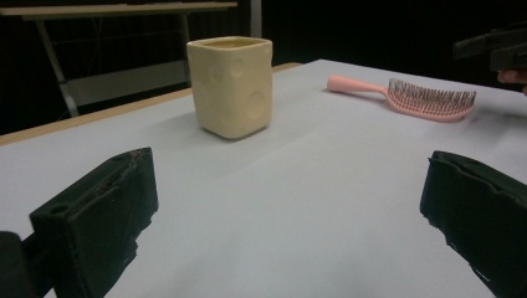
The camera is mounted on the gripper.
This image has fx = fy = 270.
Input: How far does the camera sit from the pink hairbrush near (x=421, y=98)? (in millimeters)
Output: 421
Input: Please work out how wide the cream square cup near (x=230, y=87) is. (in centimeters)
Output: 9.8
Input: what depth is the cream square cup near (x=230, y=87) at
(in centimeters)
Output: 29.6
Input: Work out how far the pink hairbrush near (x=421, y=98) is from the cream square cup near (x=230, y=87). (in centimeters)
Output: 31.1
